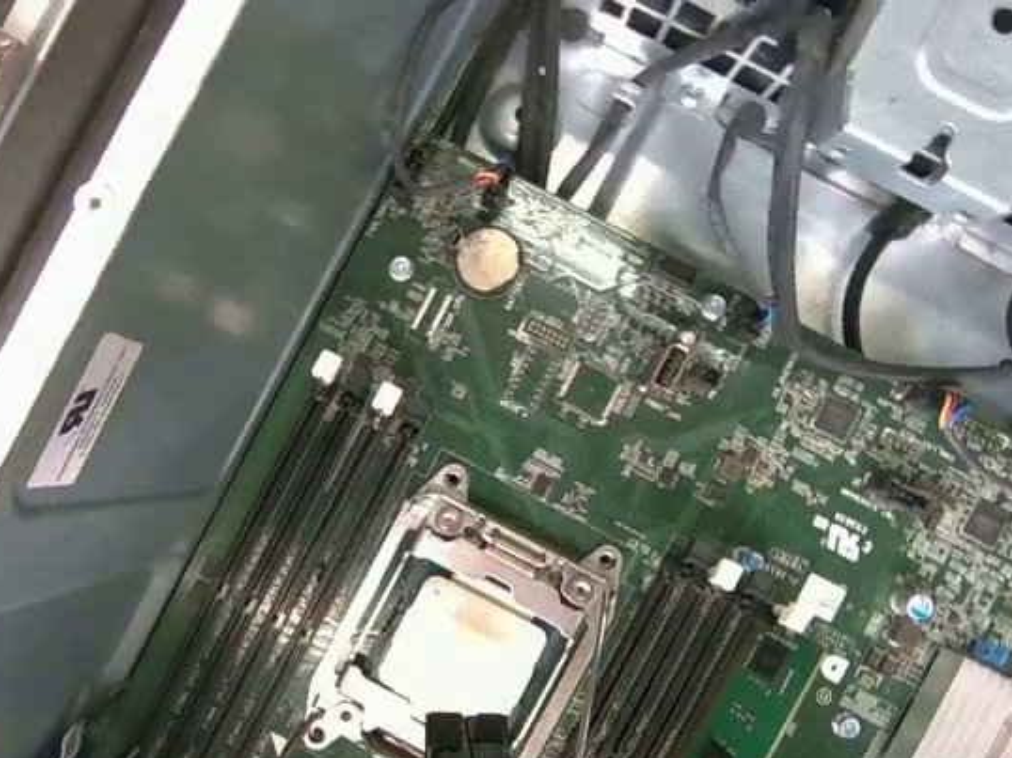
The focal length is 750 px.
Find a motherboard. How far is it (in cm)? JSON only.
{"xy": [544, 489], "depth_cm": 23.9}
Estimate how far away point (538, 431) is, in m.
0.240
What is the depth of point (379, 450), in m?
0.239
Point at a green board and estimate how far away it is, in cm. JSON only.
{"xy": [757, 452], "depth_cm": 23.7}
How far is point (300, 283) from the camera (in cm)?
21.4
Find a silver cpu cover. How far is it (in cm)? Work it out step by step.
Position in the image: (469, 619)
Edge pixels: (355, 592), (569, 703)
Apparent size = sqrt((569 - 355)^2 + (703 - 592)^2) = 241 px
Actual size ≈ 7.7 cm
Distance from the camera = focal length * actual size / apparent size = 750 * 7.7 / 241 = 24.0 cm
